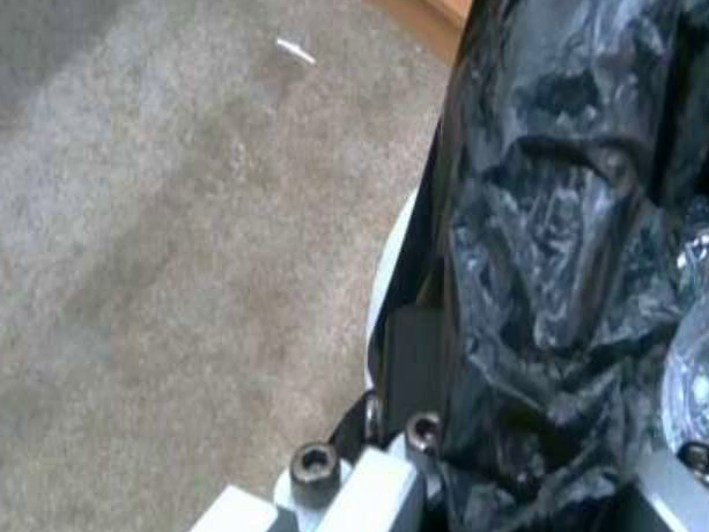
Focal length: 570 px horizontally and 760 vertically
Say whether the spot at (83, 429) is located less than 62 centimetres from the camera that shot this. Yep
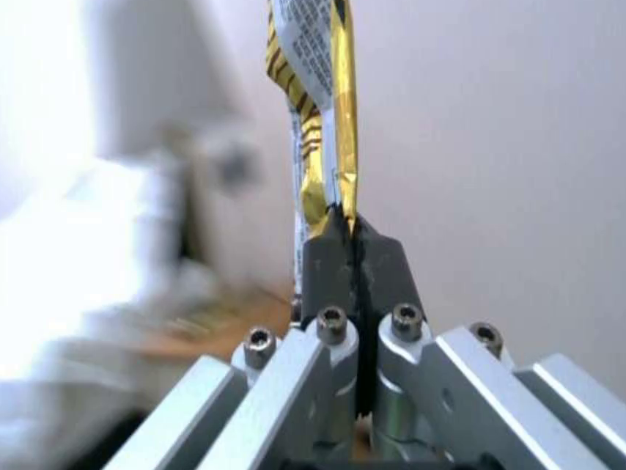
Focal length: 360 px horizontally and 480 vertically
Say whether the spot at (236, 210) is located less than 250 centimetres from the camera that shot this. Yep
